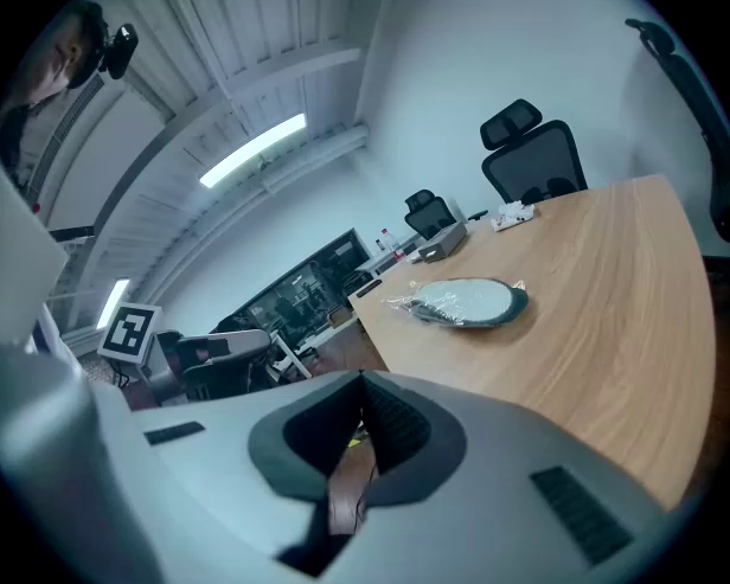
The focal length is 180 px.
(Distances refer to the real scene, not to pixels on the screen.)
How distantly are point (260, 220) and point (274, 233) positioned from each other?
13.13 inches

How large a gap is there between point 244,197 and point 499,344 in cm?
296.6

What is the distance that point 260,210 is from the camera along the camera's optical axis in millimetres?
2494

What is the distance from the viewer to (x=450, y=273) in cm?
50.1

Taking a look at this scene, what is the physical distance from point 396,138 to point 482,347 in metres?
2.469

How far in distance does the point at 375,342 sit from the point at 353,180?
3007 mm

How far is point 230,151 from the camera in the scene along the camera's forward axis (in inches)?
43.98

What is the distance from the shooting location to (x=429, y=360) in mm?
259

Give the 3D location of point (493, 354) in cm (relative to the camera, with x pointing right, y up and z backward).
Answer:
(16.1, -8.0, -19.3)

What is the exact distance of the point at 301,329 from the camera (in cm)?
307.1

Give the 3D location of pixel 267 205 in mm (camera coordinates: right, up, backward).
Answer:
(-1581, 1395, -2502)

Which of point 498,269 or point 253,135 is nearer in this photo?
point 498,269

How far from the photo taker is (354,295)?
102.9 cm

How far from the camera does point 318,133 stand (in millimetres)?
2208

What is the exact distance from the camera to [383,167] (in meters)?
2.354

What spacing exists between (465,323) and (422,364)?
0.290 feet

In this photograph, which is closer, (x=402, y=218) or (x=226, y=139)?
(x=226, y=139)

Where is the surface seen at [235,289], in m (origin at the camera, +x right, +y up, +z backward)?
(-2.193, 0.025, -2.637)

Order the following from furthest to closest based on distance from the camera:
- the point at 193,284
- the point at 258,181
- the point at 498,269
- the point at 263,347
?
the point at 193,284
the point at 258,181
the point at 498,269
the point at 263,347

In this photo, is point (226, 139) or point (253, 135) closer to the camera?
point (253, 135)

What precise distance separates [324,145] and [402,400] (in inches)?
114.91

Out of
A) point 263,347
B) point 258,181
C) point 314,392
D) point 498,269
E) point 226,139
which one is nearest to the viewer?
point 314,392

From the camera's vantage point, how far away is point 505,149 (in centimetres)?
64.6
